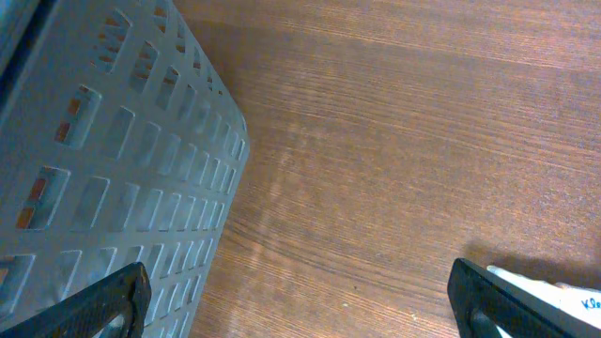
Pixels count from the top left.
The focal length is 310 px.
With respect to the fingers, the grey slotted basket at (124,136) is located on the left.
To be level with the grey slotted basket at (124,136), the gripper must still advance 77 millimeters.
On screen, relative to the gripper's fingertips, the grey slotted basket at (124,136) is higher.
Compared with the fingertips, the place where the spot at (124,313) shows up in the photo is lower.
